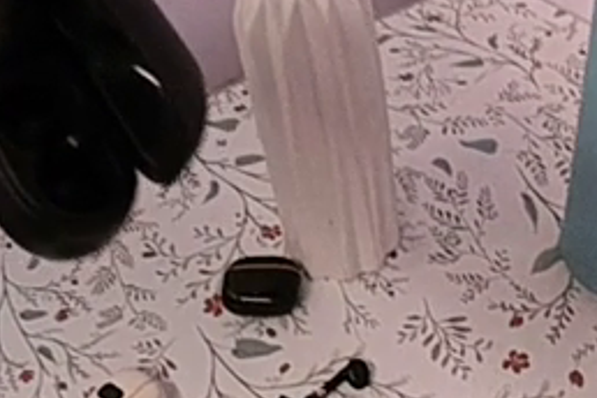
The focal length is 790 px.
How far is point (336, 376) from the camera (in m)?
0.478
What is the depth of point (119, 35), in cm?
12.9
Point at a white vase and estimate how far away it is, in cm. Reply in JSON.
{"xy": [304, 10], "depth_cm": 39.9}
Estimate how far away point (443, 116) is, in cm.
63.1
